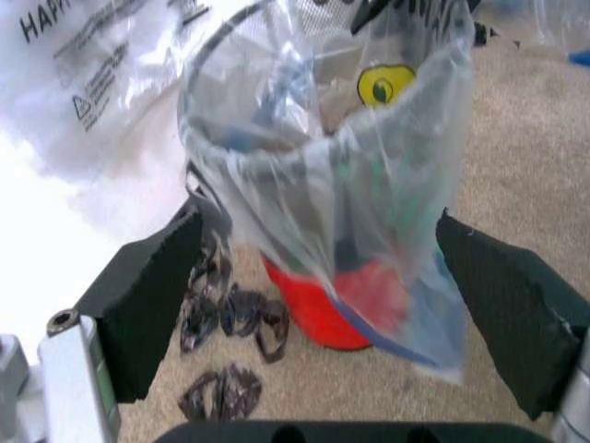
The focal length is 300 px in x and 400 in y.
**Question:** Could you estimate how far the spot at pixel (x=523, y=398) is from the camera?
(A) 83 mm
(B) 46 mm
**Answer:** (A) 83 mm

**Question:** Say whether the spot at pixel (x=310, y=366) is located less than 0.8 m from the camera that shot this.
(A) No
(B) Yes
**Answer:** (B) Yes

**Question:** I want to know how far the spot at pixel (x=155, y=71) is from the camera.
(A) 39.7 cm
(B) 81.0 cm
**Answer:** (A) 39.7 cm

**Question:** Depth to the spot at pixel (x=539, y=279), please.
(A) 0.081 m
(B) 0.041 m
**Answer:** (A) 0.081 m

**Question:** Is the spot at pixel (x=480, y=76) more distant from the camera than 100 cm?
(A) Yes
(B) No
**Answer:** (B) No

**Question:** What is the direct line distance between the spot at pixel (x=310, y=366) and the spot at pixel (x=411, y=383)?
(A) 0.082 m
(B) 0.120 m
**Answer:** (B) 0.120 m

